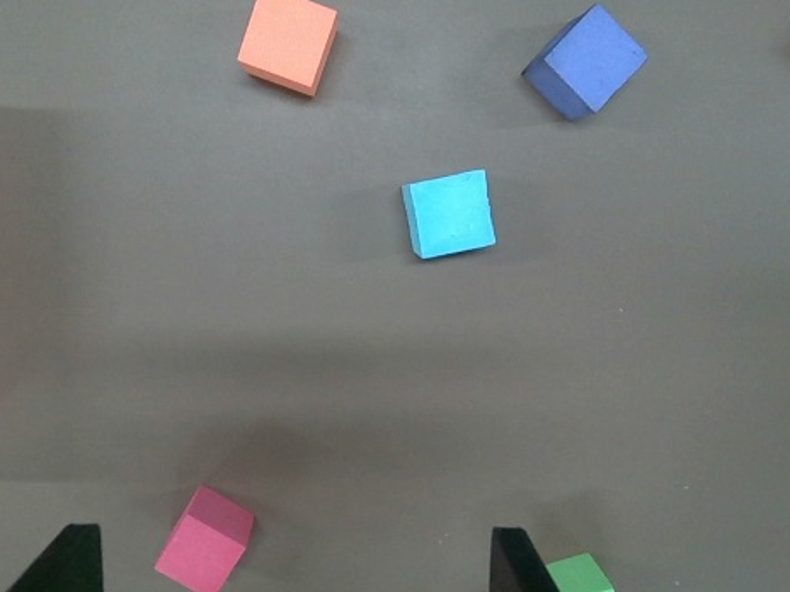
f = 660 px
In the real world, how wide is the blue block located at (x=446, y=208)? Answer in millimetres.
About 64 millimetres
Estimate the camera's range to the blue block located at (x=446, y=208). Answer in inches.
About 20.3 inches
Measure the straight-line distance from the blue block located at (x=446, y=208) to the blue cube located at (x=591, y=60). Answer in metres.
About 0.156 metres
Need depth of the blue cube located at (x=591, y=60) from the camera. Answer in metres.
About 0.500 metres
